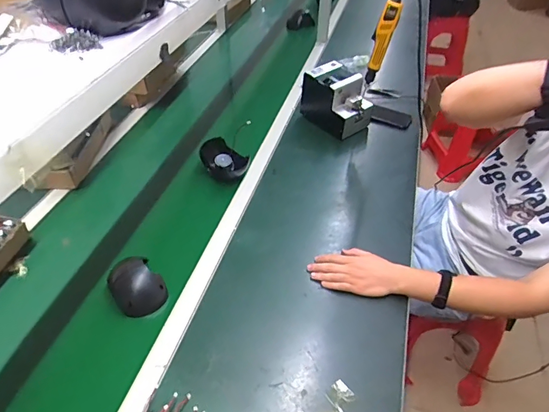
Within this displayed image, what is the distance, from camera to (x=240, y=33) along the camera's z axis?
224.3 centimetres

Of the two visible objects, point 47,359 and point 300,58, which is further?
point 300,58

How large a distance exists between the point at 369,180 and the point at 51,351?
2.773ft

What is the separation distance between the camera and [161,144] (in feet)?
4.71

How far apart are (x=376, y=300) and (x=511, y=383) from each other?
2.910ft

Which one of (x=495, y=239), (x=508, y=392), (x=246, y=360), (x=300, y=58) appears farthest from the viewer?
(x=300, y=58)

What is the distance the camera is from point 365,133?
1.25 m

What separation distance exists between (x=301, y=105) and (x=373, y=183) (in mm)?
353

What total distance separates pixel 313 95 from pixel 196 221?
0.54m

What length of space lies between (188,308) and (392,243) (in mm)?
493

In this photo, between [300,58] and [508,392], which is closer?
[508,392]

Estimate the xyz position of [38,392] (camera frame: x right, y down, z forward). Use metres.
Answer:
(-0.410, 0.323, 0.723)

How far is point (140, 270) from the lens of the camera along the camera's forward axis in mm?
807

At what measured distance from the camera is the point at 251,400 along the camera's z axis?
0.70 metres

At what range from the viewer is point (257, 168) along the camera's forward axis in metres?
1.12

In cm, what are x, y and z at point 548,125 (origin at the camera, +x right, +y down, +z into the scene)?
(46.6, -13.7, 70.9)

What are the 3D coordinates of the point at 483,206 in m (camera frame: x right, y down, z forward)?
(0.492, 0.001, 0.982)

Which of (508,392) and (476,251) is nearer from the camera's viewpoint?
(476,251)

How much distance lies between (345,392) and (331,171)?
630 millimetres

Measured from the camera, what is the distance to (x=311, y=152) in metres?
1.20

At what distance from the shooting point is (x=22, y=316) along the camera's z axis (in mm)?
841

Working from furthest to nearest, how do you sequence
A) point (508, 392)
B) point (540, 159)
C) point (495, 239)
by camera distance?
1. point (508, 392)
2. point (495, 239)
3. point (540, 159)

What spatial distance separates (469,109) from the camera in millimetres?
849
